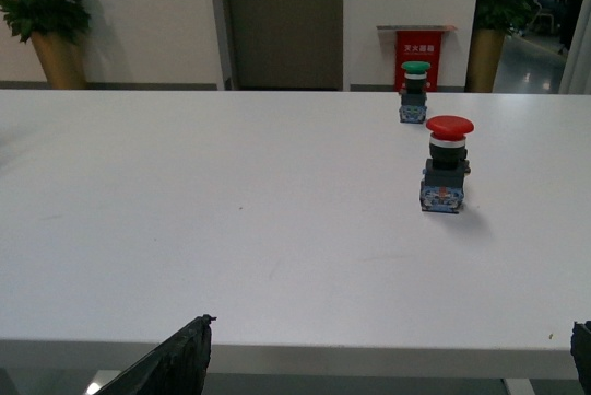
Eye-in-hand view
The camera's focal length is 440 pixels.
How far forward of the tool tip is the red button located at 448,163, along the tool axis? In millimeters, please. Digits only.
252
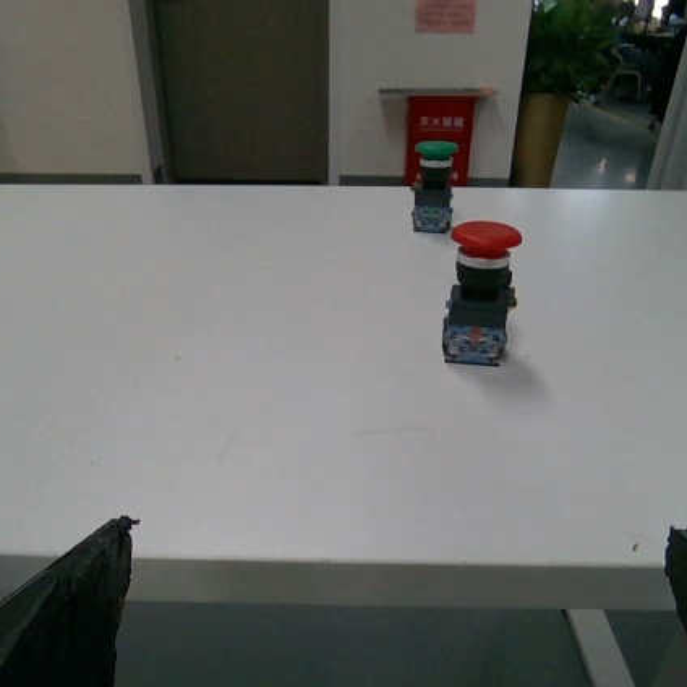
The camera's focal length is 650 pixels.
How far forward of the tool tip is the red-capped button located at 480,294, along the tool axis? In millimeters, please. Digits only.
254
